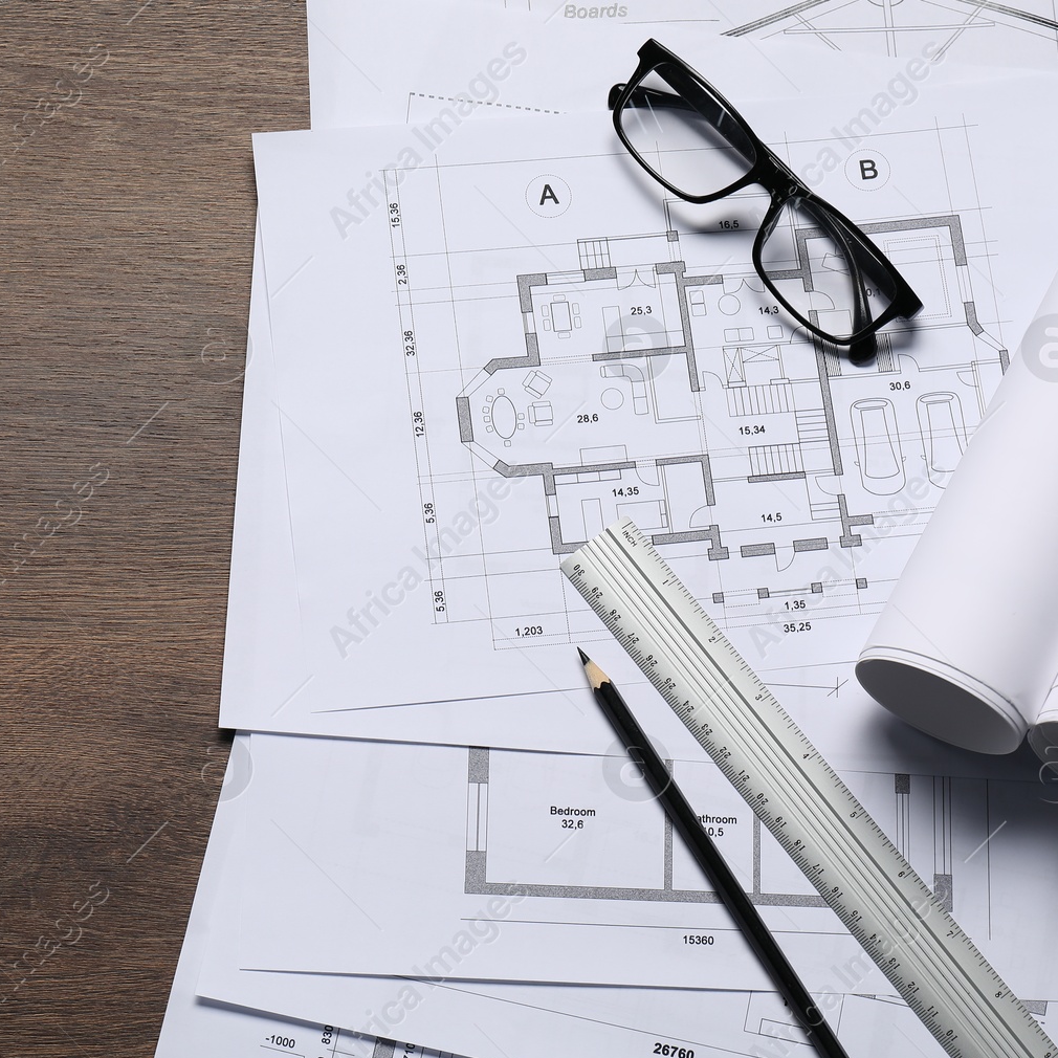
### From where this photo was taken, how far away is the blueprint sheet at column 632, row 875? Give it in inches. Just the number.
17.6

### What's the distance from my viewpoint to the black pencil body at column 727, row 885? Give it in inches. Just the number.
17.5

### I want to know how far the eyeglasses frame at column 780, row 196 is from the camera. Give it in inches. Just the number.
18.6

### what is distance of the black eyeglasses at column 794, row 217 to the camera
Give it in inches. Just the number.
18.8

